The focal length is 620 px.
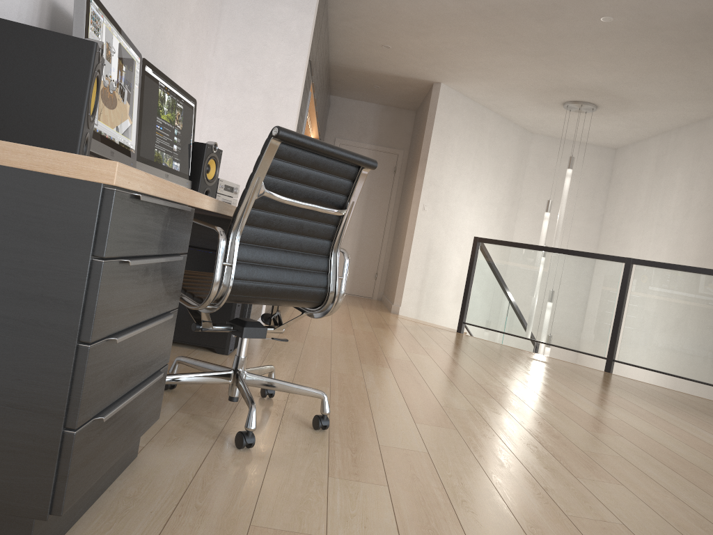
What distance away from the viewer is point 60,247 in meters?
1.07

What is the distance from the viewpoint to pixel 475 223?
8.01 m

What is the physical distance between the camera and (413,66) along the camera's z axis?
21.8 ft

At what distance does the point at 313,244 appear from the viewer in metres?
2.18

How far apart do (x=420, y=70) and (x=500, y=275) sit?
2.42 m

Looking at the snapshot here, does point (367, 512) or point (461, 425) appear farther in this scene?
point (461, 425)

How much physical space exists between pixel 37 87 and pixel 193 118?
65.0 inches

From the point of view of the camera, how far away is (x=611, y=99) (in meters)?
6.55

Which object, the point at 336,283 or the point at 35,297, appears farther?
the point at 336,283

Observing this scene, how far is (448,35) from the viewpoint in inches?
219

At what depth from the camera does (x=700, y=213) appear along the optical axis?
21.2 ft

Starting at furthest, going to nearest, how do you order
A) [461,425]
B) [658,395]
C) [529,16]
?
[529,16] → [658,395] → [461,425]

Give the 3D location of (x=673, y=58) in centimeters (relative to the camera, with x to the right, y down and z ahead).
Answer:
(266, -175, 517)

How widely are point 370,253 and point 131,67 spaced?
6478mm

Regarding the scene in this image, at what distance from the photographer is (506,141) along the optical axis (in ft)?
27.0

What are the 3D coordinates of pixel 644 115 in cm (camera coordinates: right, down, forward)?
(322, -170, 691)

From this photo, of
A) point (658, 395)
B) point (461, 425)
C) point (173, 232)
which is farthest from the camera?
point (658, 395)

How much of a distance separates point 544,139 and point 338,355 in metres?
6.10

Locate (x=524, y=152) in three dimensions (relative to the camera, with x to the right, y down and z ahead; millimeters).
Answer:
(2350, -1610, 8628)

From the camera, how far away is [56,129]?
1.57 m

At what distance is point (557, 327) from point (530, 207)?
3.44m

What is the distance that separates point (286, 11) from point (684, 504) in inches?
138

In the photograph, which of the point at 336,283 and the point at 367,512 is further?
the point at 336,283
